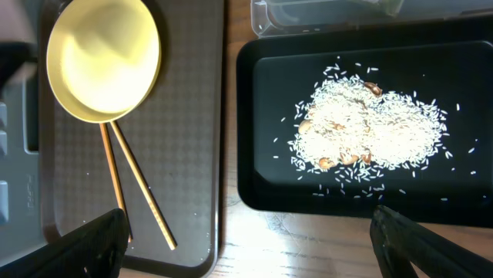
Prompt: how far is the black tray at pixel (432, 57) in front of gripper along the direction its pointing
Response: 8 in

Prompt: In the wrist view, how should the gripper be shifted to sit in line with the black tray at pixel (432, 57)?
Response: right: 8 in, up: 2 in

